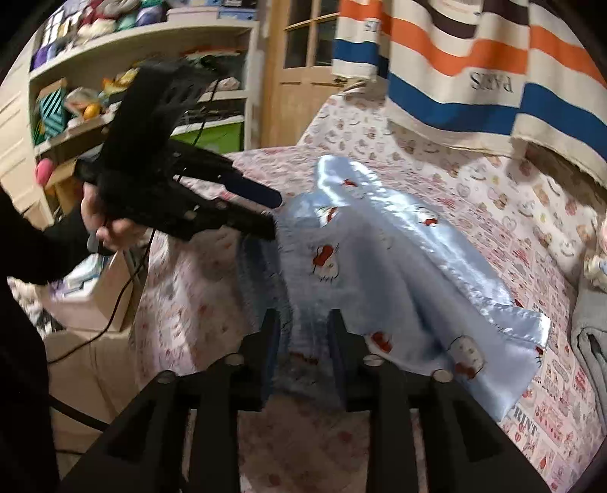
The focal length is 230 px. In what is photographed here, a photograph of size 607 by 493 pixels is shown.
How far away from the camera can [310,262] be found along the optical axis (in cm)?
15.6

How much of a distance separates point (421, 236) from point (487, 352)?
143 millimetres

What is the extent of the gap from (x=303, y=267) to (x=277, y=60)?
4.611ft

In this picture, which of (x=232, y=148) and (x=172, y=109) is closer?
(x=172, y=109)

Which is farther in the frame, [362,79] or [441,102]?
[362,79]

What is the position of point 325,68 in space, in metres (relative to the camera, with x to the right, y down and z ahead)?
(0.090, -0.809, 0.771)

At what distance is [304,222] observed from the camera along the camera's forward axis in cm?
18.6

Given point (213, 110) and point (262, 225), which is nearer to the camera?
point (262, 225)

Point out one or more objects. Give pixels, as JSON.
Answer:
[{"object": "waistband", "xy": [304, 315]}, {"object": "cable", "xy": [124, 288]}]

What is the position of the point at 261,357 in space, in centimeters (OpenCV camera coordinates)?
(-1.6, 3.9, 8.2)

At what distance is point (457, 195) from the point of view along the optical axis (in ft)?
1.342

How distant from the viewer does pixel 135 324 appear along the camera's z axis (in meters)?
0.265

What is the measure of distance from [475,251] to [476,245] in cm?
9.4

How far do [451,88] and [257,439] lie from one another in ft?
1.820

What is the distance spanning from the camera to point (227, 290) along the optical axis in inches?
7.10

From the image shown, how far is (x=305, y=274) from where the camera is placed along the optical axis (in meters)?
0.150

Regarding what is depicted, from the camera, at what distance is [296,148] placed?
52.3cm

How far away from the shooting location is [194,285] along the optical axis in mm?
186
